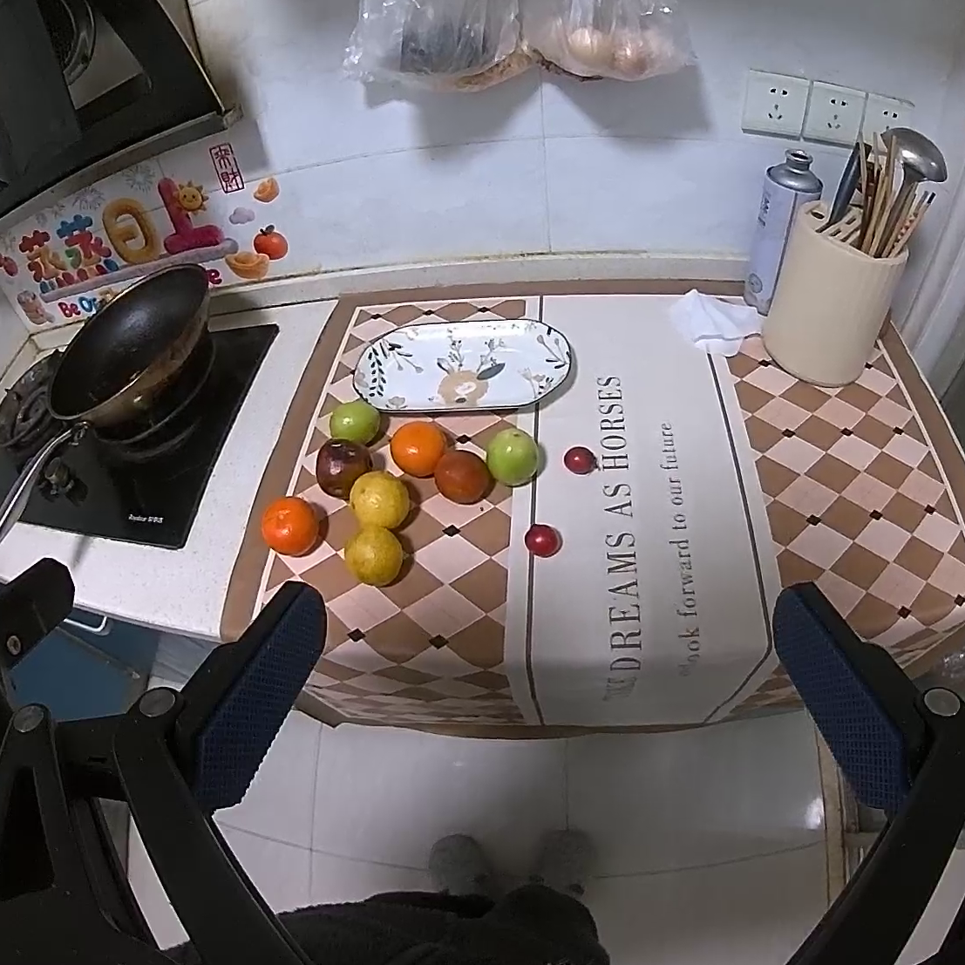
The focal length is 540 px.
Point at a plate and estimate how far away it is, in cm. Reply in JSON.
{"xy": [482, 364], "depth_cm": 68.1}
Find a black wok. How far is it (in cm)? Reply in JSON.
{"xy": [128, 353], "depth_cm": 65.5}
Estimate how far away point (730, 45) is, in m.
0.509
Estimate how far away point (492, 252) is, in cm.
77.2
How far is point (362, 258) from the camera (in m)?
0.773
